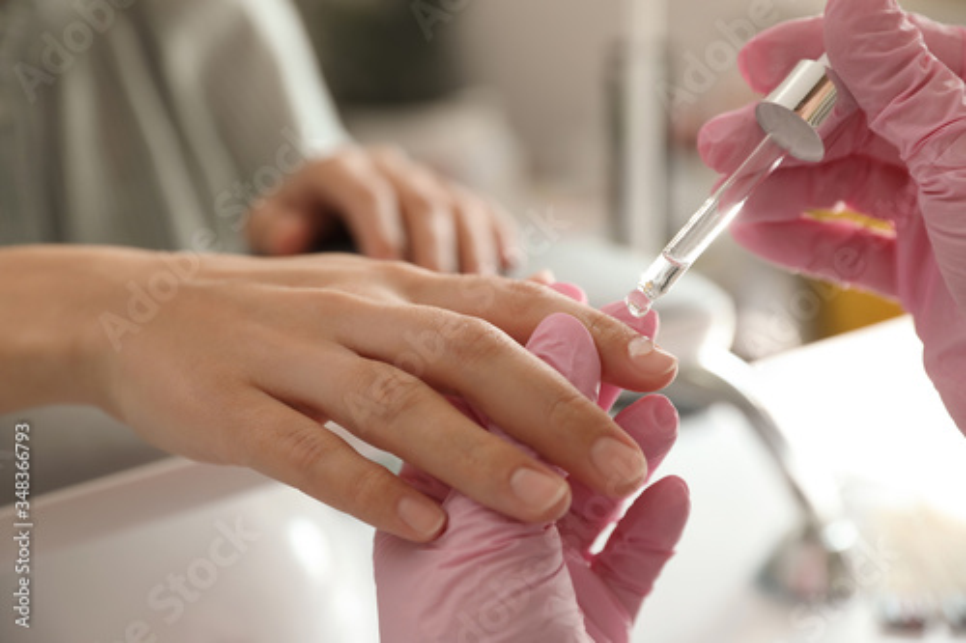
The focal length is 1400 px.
Question: Need depth of the dropper glass tube at (781, 139) from the camera. Report lengths in centimeters.
Answer: 30 centimeters

Question: Need depth of the metal dropper cap at (800, 111) from the camera. Report lengths in centimeters.
Answer: 29 centimeters

Question: Need depth of pixel (934, 485) from the camera. Report lengths in centimeters.
Answer: 39 centimeters

Question: Need depth of pixel (789, 116) from the camera. Report lengths in centimeters.
Answer: 29 centimeters

